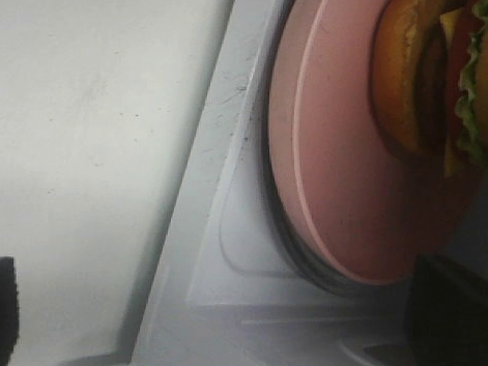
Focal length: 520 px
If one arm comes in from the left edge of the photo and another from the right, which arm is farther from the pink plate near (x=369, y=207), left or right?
left

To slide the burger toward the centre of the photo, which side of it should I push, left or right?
right

